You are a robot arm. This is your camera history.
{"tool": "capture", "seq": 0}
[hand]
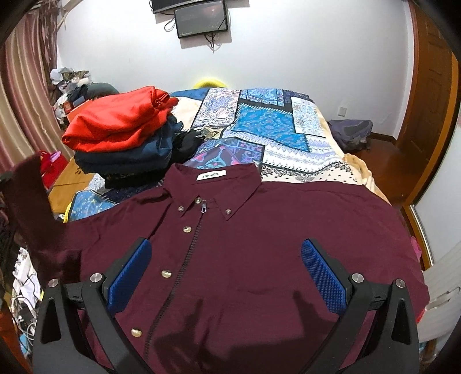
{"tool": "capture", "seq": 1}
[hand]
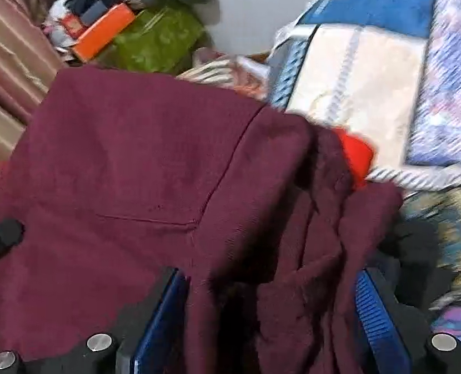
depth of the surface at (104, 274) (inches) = 6
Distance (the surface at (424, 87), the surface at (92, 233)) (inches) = 16
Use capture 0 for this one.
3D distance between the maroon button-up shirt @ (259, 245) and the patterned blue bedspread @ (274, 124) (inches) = 20
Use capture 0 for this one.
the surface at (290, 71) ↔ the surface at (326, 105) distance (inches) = 18
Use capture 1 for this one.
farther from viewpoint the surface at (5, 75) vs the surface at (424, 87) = surface at (5, 75)
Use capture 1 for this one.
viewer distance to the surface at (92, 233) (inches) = 7
